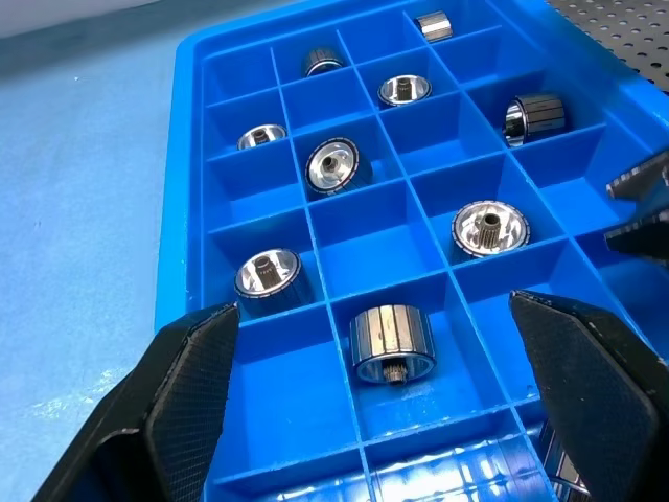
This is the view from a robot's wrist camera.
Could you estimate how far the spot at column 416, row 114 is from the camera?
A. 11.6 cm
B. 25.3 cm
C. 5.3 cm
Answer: B.
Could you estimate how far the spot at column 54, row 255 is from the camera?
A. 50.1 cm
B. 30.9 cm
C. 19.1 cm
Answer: B.
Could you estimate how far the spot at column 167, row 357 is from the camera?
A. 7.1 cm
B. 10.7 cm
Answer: A.
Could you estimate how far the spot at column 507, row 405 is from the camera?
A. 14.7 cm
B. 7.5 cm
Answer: A.
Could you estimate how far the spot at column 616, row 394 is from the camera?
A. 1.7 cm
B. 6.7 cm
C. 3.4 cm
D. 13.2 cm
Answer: B.
